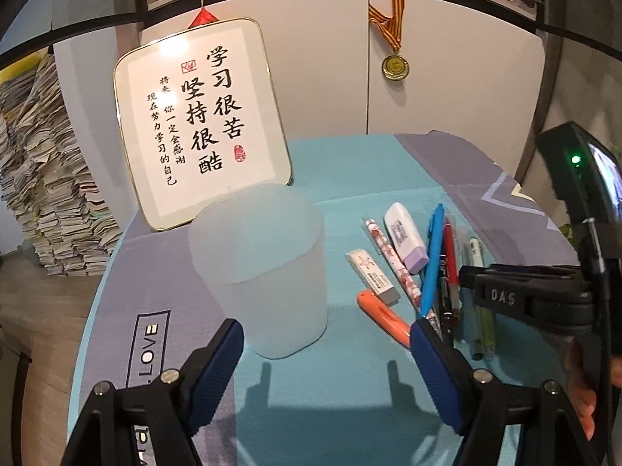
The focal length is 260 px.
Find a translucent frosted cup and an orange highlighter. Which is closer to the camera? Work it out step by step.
Translucent frosted cup: at (256, 243), depth ≈ 15.7 cm
Orange highlighter: at (368, 301), depth ≈ 19.3 cm
Compare the depths: 15.7 < 19.3
Closer: translucent frosted cup
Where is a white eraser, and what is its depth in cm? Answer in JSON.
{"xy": [359, 258], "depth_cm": 22.4}
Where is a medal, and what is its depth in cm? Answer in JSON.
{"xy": [394, 67], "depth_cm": 46.2}
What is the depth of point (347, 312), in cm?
20.0
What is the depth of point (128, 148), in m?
0.220
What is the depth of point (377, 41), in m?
0.429
